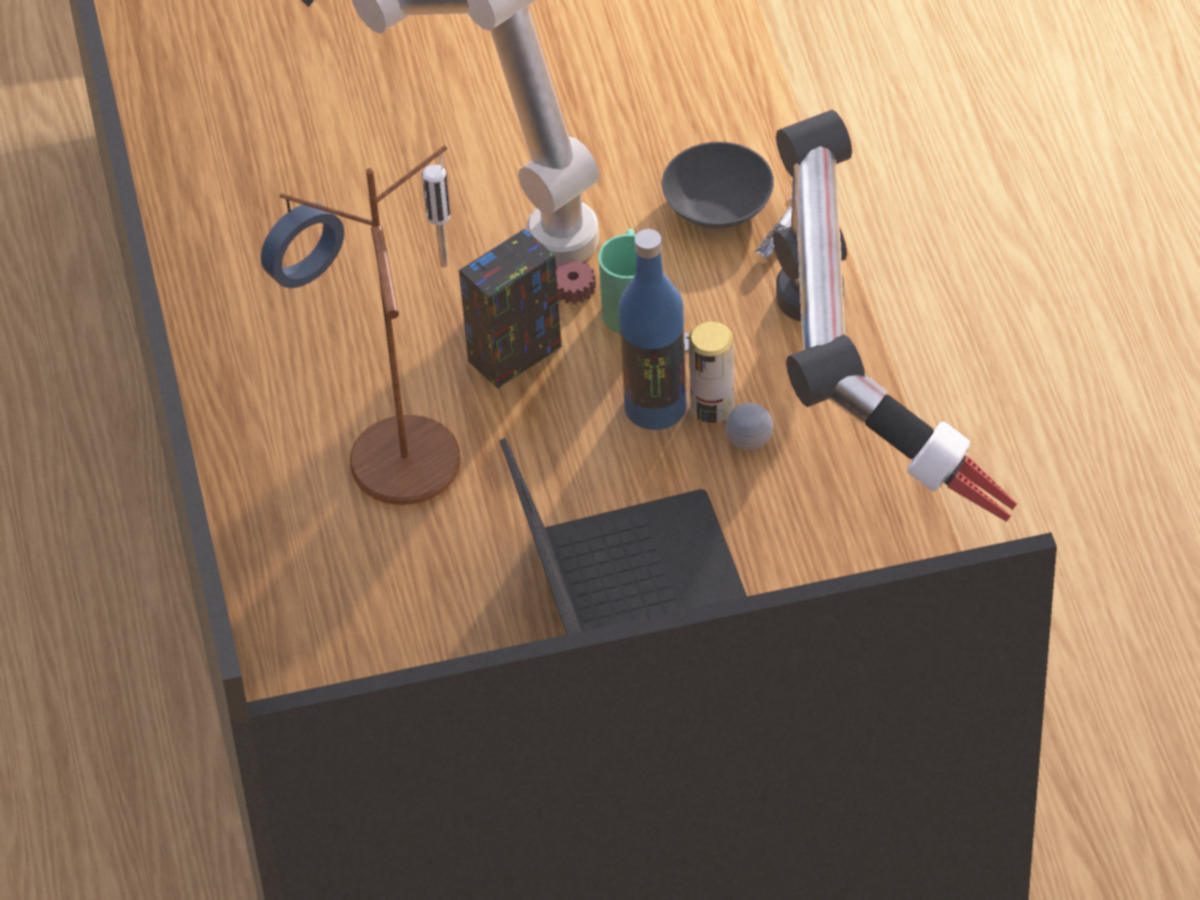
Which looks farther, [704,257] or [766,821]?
[704,257]

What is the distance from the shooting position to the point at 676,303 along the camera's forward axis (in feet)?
15.340

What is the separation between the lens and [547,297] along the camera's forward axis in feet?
15.797

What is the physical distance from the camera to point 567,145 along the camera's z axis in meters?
4.880

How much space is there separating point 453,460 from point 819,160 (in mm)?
567

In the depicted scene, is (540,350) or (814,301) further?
(540,350)

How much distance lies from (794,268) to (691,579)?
0.432 m

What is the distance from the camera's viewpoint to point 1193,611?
554.1cm

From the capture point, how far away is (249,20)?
528.4 cm

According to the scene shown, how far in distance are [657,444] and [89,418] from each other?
1.323 metres

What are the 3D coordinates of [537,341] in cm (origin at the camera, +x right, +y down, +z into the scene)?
(-7.6, -13.2, 485.9)

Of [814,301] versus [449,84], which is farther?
[449,84]

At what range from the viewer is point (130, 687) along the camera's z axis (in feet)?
18.147

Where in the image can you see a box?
[510, 308]

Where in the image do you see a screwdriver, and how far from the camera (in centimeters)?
[437, 205], 450.9 centimeters

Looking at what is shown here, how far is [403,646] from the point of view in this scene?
4624 millimetres

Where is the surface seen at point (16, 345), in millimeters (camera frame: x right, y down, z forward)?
(-867, -155, 5936)

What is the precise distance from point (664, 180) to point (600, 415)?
0.359 metres

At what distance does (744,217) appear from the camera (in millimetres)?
4971
